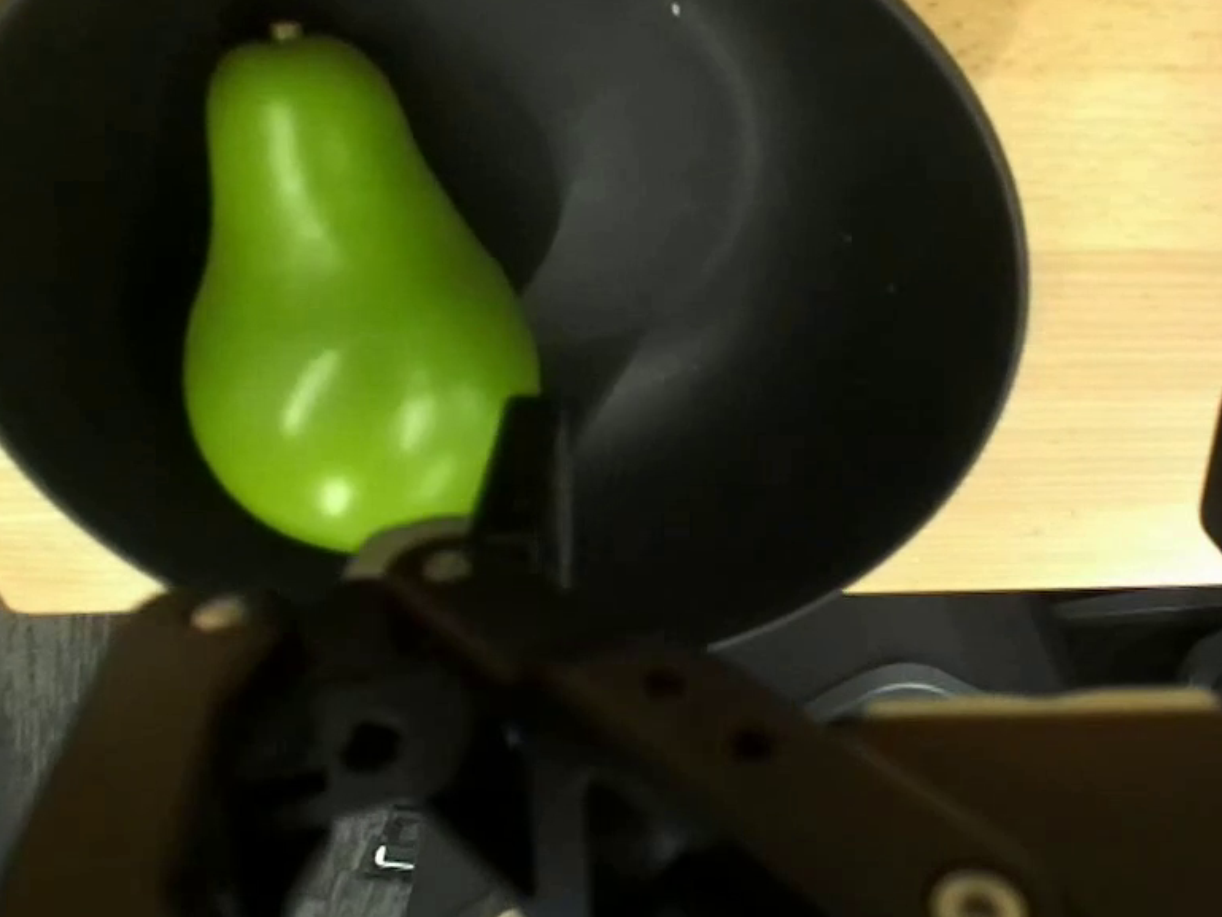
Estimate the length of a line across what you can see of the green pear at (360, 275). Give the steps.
Actual span ≈ 5.5 cm
Edges: (183, 383), (460, 215)
Span in the image = √((460 - 183)² + (383 - 215)²) = 324 px
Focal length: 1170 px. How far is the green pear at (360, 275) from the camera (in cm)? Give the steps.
Distance from the camera = focal length × actual span / span in the image = 1170 × 5.5 / 324 = 19.9 cm
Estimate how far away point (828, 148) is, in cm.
20.9
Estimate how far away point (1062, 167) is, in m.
0.22
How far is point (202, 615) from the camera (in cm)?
10.4
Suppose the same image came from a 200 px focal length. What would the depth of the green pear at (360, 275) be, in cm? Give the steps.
Distance from the camera = focal length × actual span / span in the image = 200 × 5.5 / 324 = 3.4 cm
